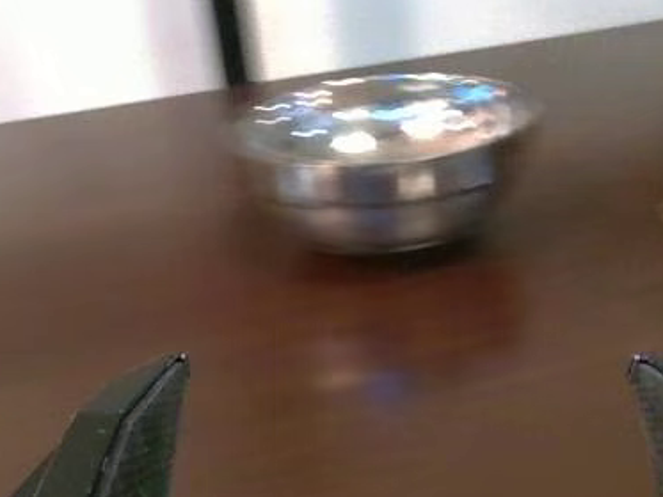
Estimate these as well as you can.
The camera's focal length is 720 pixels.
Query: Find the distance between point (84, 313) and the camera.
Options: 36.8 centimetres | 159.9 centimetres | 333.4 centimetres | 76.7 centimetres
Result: 36.8 centimetres
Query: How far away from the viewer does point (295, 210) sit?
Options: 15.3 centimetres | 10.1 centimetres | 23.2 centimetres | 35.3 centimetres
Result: 35.3 centimetres
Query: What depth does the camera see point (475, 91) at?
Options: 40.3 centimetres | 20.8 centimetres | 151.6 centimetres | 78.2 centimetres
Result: 40.3 centimetres
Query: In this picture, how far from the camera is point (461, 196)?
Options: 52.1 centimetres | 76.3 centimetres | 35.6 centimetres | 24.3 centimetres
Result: 35.6 centimetres
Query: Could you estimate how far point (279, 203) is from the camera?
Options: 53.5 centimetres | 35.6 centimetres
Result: 35.6 centimetres
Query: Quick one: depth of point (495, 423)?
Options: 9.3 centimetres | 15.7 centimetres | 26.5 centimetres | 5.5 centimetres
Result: 26.5 centimetres
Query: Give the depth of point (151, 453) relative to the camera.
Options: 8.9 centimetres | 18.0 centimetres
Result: 8.9 centimetres
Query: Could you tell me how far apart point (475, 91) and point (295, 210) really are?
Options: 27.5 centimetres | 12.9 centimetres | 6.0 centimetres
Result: 12.9 centimetres
